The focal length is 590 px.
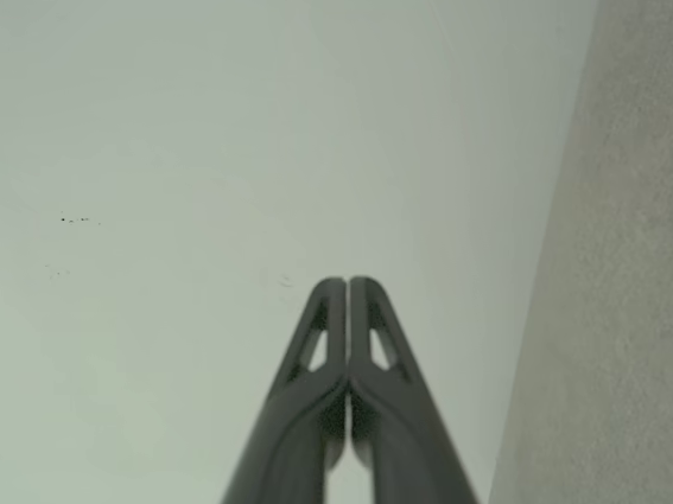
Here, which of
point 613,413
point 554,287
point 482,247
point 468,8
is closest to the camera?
point 613,413

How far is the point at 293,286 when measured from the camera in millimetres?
692

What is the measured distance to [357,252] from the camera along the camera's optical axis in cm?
67.4

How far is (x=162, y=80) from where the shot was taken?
59.1 centimetres

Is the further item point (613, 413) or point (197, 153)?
point (197, 153)

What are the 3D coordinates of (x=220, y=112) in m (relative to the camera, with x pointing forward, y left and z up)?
(0.605, 0.121, 0.146)

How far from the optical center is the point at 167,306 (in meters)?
0.686

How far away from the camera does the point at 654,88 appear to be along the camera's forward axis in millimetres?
249

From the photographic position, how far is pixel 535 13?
1.776 ft

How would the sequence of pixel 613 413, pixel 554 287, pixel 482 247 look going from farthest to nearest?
pixel 482 247 > pixel 554 287 > pixel 613 413

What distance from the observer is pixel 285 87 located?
1.938 feet

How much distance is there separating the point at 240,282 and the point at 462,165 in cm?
28.5

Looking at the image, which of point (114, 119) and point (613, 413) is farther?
point (114, 119)

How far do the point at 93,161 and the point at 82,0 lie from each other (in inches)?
6.21

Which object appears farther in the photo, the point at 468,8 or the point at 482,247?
the point at 482,247

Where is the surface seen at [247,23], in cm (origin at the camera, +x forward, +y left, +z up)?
(56.3, 8.6, 22.2)

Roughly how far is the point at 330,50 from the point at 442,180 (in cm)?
18.2

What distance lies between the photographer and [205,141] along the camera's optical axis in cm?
61.9

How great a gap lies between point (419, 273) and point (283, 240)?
16.5 centimetres

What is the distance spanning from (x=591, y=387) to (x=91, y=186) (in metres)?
0.529

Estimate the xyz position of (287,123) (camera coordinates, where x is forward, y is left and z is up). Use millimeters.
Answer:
(608, 51, 134)

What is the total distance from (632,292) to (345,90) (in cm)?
39.2

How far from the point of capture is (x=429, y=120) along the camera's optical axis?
0.600 m
